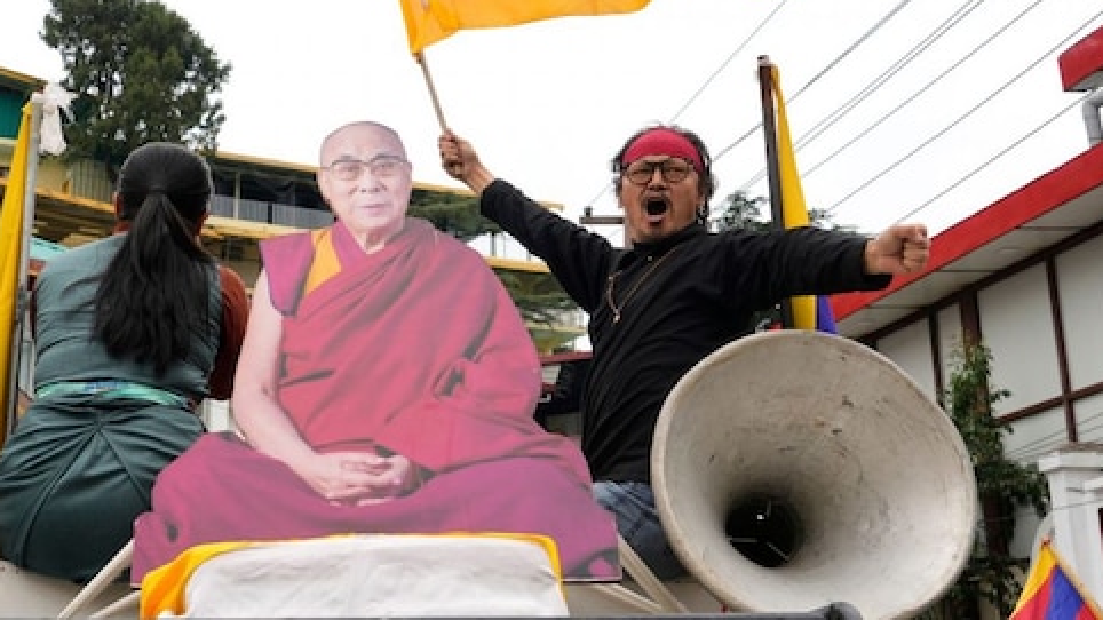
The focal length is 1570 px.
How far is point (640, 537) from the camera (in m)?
3.871
